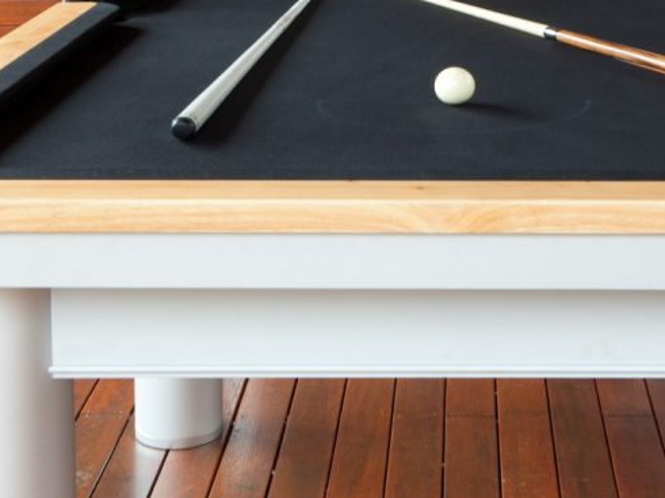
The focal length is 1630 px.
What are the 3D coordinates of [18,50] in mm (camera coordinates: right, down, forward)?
(-395, -251, 2081)

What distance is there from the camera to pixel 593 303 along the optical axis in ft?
5.00

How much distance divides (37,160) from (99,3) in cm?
88

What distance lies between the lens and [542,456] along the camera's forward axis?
274 centimetres

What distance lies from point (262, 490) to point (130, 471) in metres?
0.24

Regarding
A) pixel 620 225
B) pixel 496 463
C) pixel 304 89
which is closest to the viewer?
pixel 620 225

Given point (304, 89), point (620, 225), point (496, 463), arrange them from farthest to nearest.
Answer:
point (496, 463) > point (304, 89) > point (620, 225)

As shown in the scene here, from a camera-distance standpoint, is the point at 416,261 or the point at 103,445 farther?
the point at 103,445

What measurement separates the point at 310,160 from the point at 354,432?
4.29 ft

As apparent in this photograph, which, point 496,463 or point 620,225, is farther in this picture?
point 496,463

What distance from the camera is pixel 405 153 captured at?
1.64 metres

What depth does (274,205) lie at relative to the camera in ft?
4.77

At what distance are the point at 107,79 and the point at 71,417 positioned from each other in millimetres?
569

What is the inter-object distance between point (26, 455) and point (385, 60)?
32.6 inches

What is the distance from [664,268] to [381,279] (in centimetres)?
25

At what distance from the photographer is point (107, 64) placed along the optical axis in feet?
7.11

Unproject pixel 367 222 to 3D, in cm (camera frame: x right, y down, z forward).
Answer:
(3, -2, 145)

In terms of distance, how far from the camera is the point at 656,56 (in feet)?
6.78

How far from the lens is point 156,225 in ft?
4.81

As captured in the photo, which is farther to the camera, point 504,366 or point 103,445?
point 103,445

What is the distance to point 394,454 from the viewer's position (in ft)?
9.07

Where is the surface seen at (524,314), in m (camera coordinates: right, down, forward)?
(0.18, 0.06, 1.54)

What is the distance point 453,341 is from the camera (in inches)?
60.7
